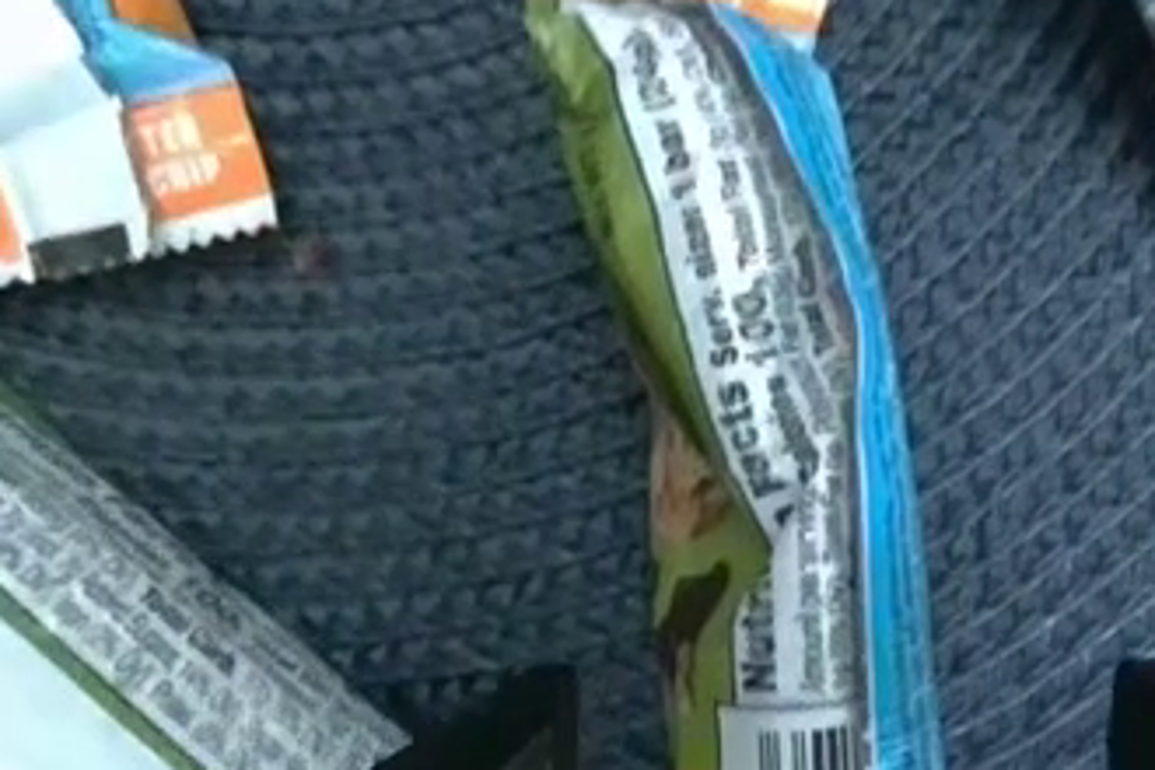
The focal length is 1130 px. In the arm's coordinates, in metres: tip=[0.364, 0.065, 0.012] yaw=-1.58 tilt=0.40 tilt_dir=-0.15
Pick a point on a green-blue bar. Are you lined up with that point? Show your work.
Green-blue bar: at (785, 610)
Going straight down, the gripper lands at: (849, 705)
Error right in the image: about -0.008 m
Error up in the image: about 0.009 m
Image right, in the arm's axes = (cos(yaw), sin(yaw)) = (cos(-1.58), sin(-1.58)) = (-0.009, -1.000)
Image up, in the arm's axes = (-sin(yaw), cos(yaw)) = (1.000, -0.009)
Move = error right * image right + error up * image up = -0.008 * (-0.009, -1.000) + 0.009 * (1.000, -0.009) = (0.009, 0.008) m
Target = tip + move = (0.364, 0.065) + (0.009, 0.008) = (0.373, 0.073) m
Distance to move = sqrt(0.009^2 + 0.008^2) = 0.012 m
Lined up (within 0.02 m)? 0.012 < 0.02, so yes
